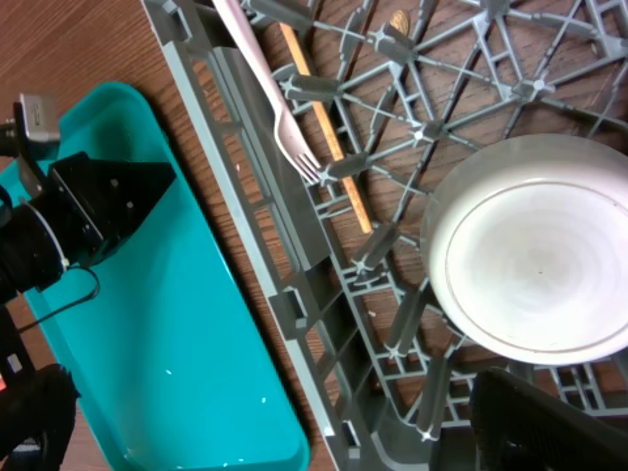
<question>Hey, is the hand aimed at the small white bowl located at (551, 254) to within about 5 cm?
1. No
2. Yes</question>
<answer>1.</answer>
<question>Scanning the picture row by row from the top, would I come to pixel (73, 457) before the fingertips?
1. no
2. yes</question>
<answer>1.</answer>
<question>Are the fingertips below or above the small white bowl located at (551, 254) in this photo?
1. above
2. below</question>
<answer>2.</answer>
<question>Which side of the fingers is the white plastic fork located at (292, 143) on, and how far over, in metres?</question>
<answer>Right by 0.012 m</answer>
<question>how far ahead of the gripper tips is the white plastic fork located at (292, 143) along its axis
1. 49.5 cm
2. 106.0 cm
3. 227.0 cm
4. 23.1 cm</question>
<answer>4.</answer>
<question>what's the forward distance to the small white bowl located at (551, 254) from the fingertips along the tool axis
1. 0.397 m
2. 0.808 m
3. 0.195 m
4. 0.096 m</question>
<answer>4.</answer>
